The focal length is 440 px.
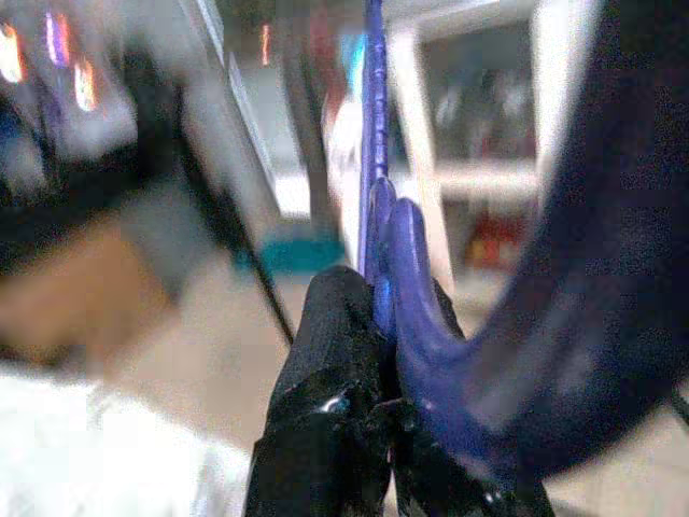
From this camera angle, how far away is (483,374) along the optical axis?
2.46 inches

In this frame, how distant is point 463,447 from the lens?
0.062 m

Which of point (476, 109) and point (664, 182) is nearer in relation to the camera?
point (664, 182)

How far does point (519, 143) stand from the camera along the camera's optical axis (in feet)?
3.187

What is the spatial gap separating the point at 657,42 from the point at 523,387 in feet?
0.135

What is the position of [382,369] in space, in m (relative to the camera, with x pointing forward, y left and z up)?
(0.072, -0.007, -0.020)

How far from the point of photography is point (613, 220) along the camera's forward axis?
0.155 feet

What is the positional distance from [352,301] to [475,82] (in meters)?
0.966

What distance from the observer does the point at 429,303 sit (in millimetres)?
71

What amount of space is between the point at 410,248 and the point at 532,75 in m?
0.908

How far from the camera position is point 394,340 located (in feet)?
0.242

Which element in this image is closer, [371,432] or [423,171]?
[371,432]

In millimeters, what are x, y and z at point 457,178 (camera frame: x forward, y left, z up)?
(1011, -269, 177)

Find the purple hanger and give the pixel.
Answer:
[430,324]

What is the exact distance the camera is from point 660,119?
0.141ft

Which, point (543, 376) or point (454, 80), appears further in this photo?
point (454, 80)

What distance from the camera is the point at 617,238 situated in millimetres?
47
